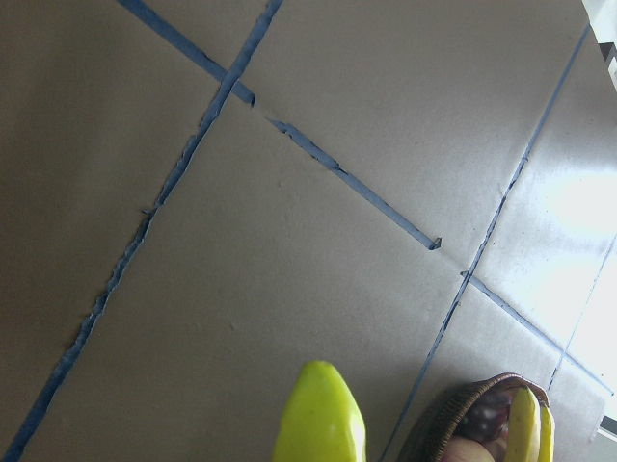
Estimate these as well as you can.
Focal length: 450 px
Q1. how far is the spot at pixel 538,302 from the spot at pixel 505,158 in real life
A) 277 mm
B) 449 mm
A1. A

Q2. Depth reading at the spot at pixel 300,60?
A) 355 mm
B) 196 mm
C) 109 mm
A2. A

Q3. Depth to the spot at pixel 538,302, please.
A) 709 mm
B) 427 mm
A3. A

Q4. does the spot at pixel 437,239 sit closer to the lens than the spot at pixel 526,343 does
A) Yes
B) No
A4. A

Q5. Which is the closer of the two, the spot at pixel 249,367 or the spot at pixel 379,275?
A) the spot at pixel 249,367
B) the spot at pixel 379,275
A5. A

